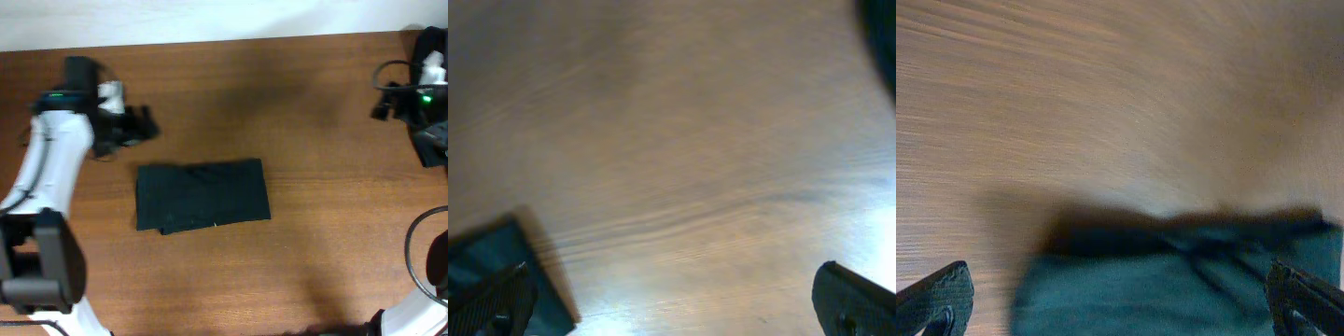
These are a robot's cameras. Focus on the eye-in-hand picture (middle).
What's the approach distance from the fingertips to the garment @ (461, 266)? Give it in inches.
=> 8.4
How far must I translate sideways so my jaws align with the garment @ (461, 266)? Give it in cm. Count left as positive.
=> 26.3
